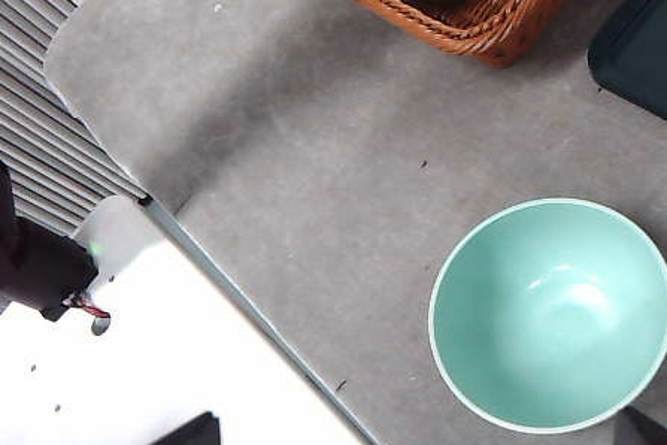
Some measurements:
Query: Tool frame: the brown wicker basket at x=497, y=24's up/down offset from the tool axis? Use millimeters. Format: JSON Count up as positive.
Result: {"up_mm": 63}
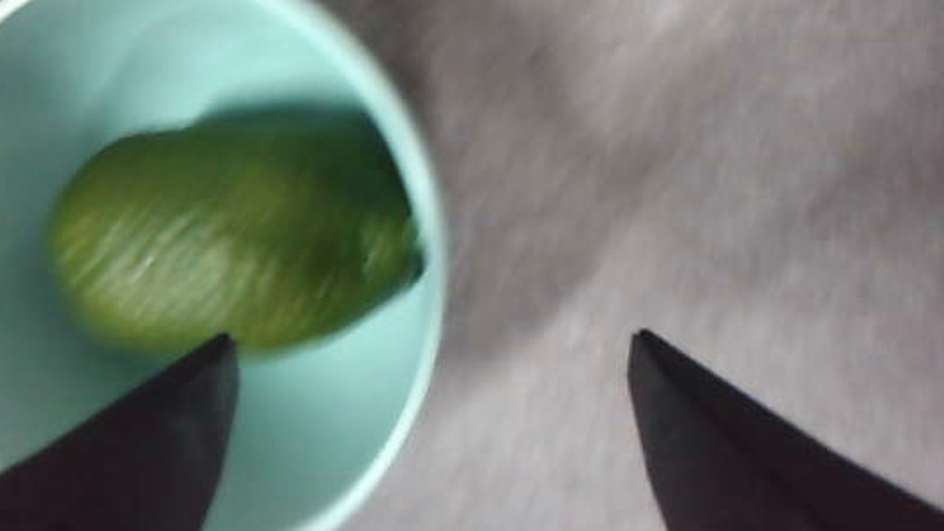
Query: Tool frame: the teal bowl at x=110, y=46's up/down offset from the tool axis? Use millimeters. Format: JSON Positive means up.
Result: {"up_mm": 32}
